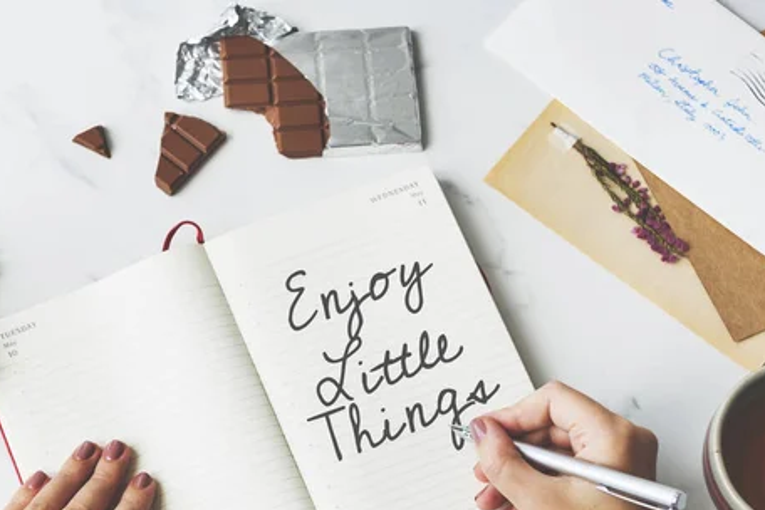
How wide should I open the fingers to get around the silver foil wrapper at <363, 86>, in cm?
about 8.2 cm
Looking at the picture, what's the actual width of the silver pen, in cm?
about 1.0 cm
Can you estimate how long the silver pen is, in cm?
about 12.1 cm
